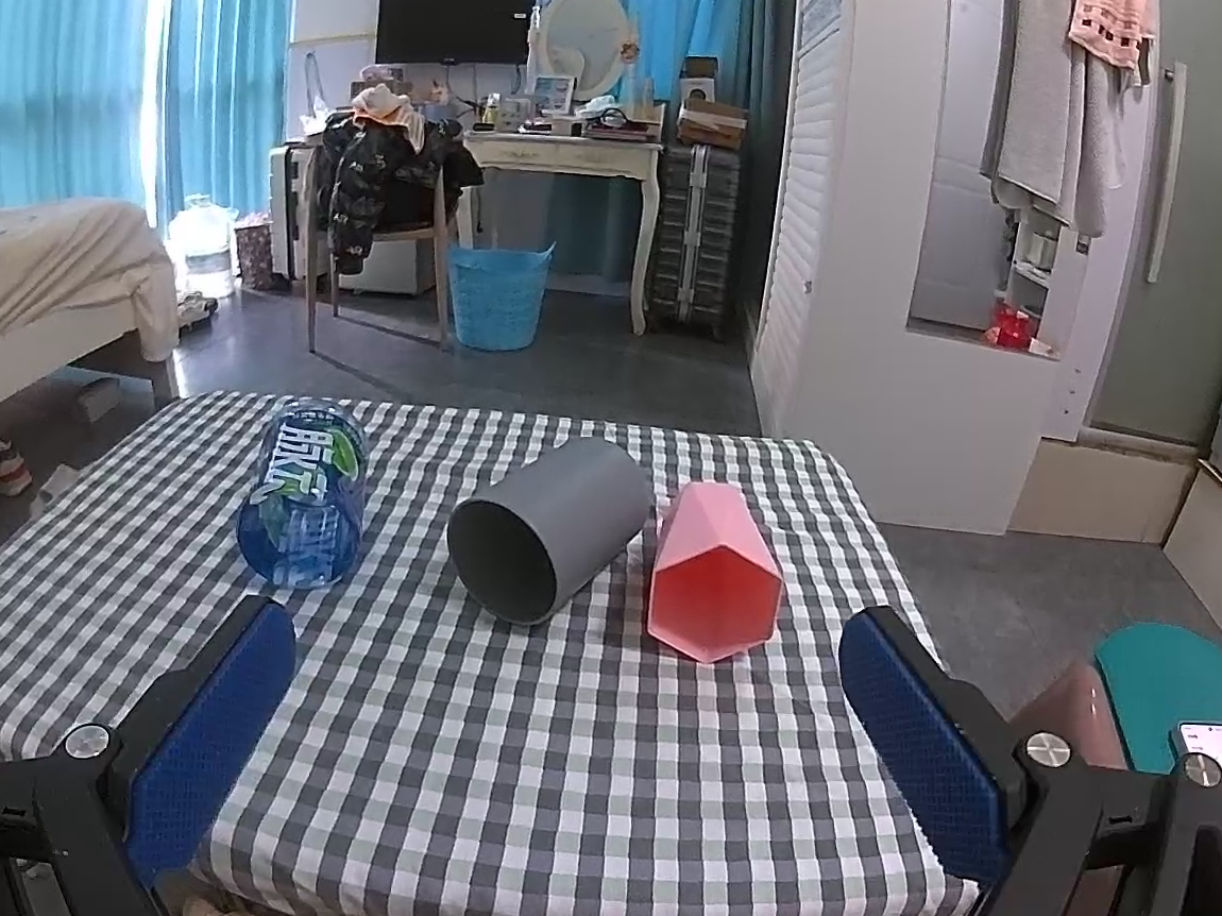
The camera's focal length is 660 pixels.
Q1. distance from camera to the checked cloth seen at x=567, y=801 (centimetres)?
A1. 23.0

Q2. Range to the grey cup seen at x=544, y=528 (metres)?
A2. 0.298

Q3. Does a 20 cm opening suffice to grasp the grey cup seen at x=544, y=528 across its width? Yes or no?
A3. yes

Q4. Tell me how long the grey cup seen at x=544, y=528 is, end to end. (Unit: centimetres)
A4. 11.4

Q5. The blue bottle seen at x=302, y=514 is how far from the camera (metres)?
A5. 0.308

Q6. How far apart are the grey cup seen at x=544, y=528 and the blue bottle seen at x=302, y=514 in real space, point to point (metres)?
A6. 0.123

